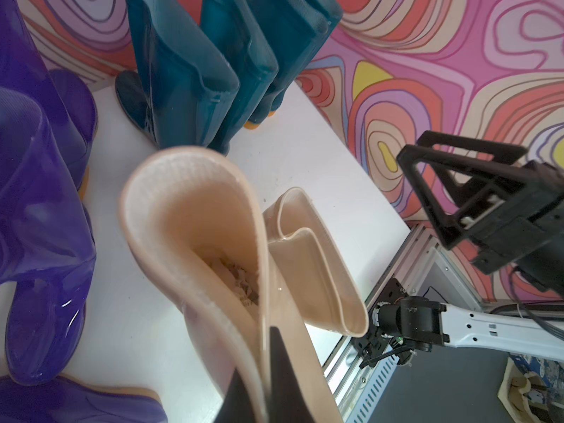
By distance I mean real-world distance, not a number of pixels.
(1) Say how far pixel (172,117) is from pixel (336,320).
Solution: 327 millimeters.
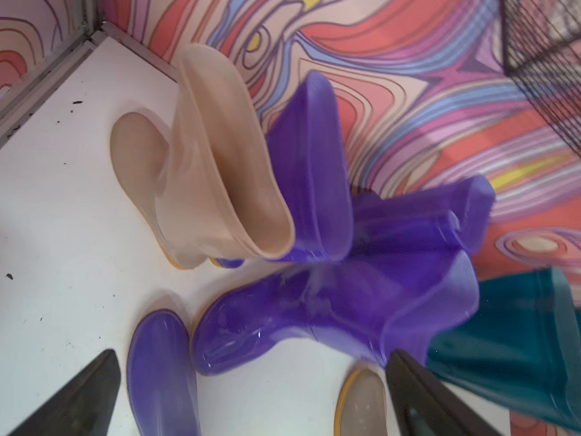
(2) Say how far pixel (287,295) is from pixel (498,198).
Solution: 452 millimeters.
